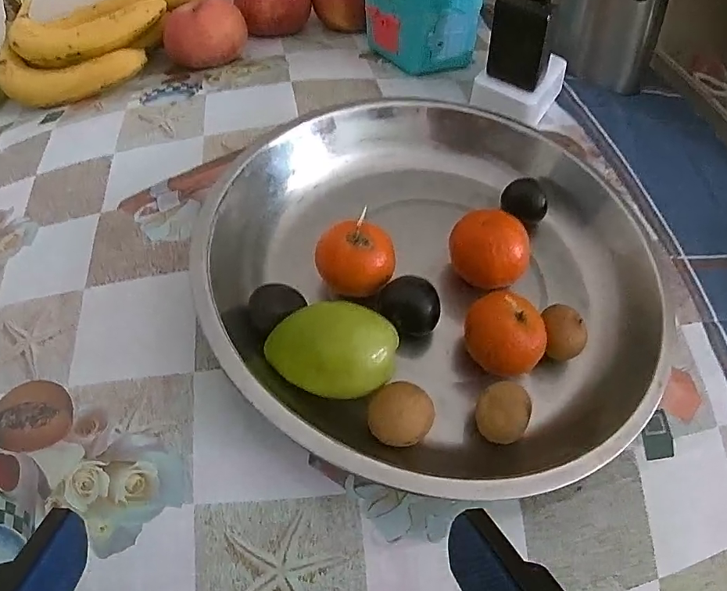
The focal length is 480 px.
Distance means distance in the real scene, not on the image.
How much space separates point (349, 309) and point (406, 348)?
0.042 metres

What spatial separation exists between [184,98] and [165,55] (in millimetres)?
113

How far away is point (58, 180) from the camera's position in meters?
0.285

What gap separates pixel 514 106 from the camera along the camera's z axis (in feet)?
1.021

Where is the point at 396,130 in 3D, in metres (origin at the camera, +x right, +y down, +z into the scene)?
(0.023, -0.101, 0.284)

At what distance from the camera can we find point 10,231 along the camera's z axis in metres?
0.259

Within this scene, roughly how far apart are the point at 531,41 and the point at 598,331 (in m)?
0.192

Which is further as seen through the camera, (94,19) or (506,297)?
(94,19)

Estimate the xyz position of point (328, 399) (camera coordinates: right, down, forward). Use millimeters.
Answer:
(-14, 42, 190)

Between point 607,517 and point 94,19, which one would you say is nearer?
point 607,517

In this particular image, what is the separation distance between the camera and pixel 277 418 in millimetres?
159

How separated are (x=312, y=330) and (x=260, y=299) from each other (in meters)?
0.035

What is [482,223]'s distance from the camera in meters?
0.219

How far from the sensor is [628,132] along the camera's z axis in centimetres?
34.9

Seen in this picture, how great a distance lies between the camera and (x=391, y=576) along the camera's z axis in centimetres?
15.7

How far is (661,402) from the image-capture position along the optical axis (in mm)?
205

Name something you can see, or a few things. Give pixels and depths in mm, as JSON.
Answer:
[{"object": "green fruit", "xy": [334, 349], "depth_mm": 179}, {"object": "steel plate", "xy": [431, 134], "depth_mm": 286}]

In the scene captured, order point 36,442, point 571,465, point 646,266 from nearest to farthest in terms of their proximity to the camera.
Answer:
point 571,465, point 36,442, point 646,266
